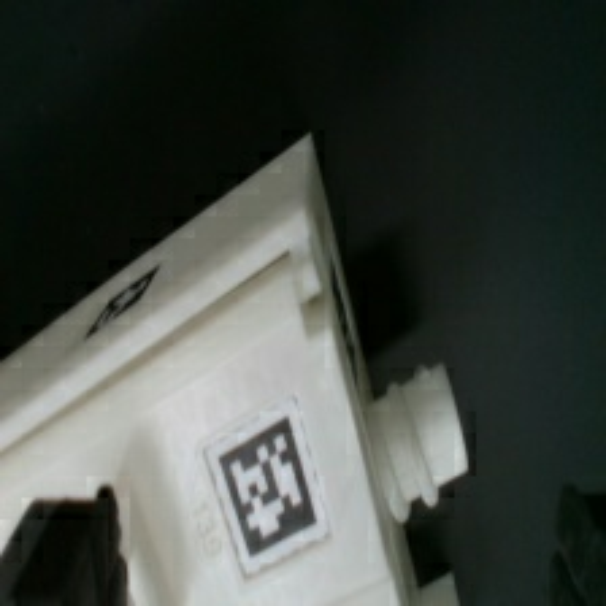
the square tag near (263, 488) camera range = 11.3 cm
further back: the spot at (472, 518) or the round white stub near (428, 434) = the spot at (472, 518)
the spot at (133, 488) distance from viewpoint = 11.4 cm
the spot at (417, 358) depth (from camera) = 16.4 cm
